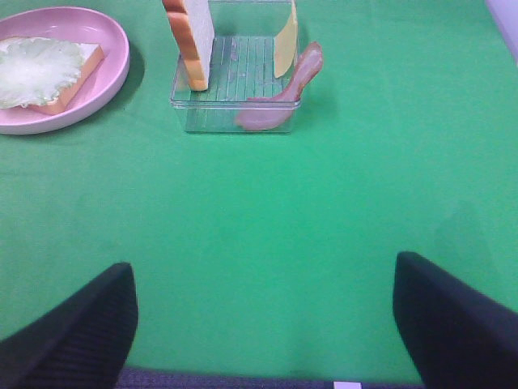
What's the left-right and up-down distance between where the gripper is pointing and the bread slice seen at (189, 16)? 6.1 cm left and 7.9 cm up
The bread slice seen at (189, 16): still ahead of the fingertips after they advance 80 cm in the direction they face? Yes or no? no
